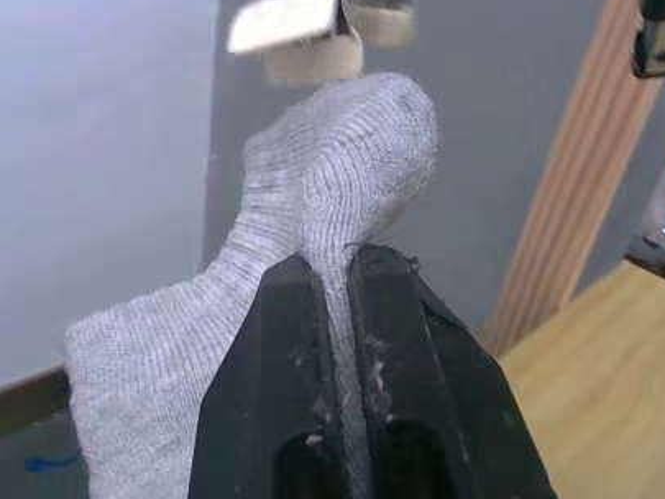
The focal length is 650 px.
Q: What distance separates the point at (605, 480) from the camera? Roughly is fine.
A: 385 mm
Q: From this vantage point, how far off is the grey sock at (304, 196)? Roughly is fine.
A: 112 mm
Q: distance from camera to the point at (352, 238)? Roughly is fine.
A: 102 mm
Q: Which object lies further away from the lens, the point at (243, 335) or the point at (406, 197)?
A: The point at (406, 197)
Q: What's the camera depth reading for the point at (352, 158)? Roughly is fine.
A: 109 mm
Q: I need to know which is nearer the camera, the point at (366, 140) or the point at (616, 302).
A: The point at (366, 140)
Q: What's the straight distance from the point at (352, 158) over to the grey sock at (304, 196)? Roughly is fine.
A: 11 mm
